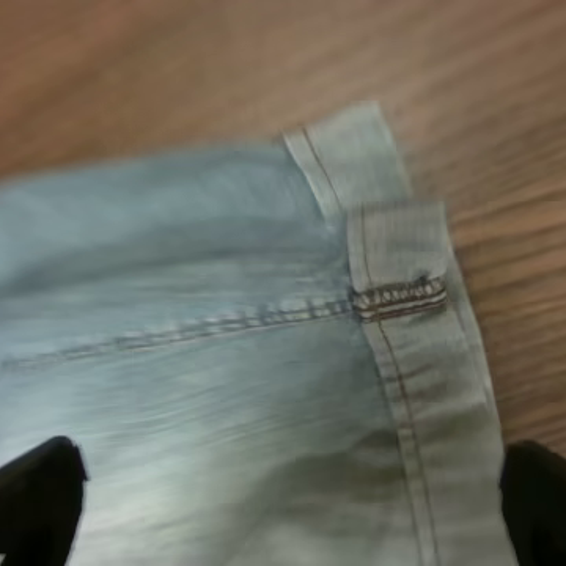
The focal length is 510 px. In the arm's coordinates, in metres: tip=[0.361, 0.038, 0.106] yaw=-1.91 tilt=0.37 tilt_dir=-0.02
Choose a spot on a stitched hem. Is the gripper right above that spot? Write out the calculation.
Stitched hem: at (414, 299)
Going straight down, the gripper lands at: (326, 346)
Error right in the picture ~ 0.034 m
Error up in the picture ~ 0.020 m
Picture right, in the arm's axes = (cos(yaw), sin(yaw)) = (cos(-1.91), sin(-1.91)) = (-0.333, -0.943)
Picture up, in the arm's axes = (-sin(yaw), cos(yaw)) = (0.943, -0.333)
Move = error right * picture right + error up * picture up = 0.034 * (-0.333, -0.943) + 0.020 * (0.943, -0.333) = (0.008, -0.039) m
Goal = tip + move = (0.361, 0.038) + (0.008, -0.039) = (0.369, -0.001) m
Length of the move = sqrt(0.008**2 + (-0.039)**2) = 0.040 m
Lined up (within 0.02 m)? 0.040 >= 0.02, so no
